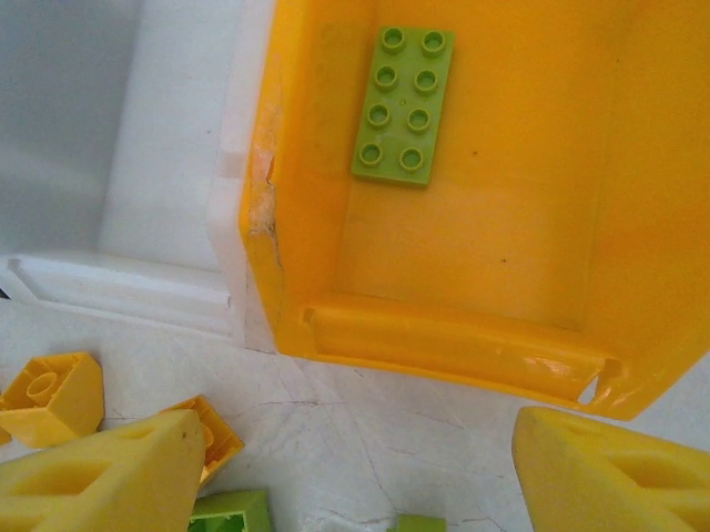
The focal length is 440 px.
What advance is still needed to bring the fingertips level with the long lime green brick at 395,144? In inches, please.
4
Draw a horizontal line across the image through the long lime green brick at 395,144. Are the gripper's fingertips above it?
no
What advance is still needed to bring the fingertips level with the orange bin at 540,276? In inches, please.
3
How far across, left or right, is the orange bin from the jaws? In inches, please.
3 right
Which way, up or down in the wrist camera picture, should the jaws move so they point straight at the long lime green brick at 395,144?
up
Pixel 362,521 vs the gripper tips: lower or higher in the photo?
lower
